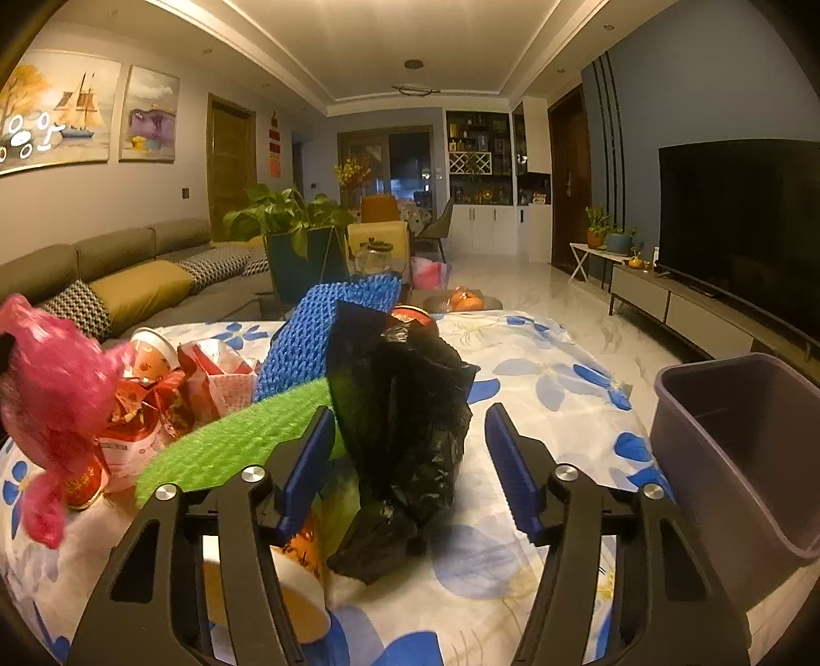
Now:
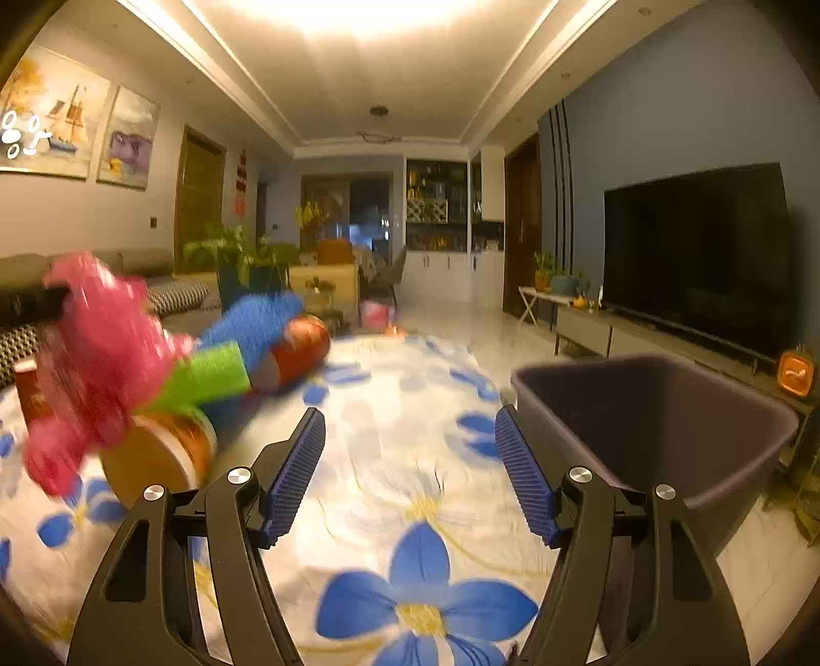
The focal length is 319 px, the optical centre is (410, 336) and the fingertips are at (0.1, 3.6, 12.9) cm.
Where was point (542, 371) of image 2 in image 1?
[674, 374]
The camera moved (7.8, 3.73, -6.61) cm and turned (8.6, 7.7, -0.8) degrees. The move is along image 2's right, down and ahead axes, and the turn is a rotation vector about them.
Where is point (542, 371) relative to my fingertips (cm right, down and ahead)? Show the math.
Same point in image 1: (674, 374)
Lens distortion: too large to triangulate
Estimated depth: about 29.1 cm
Right of the camera: about 13.0 cm
Down from the camera: about 3.4 cm
From the fingertips = (right, down, depth) - fingertips = (13.0, 3.4, 29.1) - (0.1, 3.6, 12.9) = (12.9, -0.2, 16.2) cm
If I closed now, would that point be between the fingertips? no
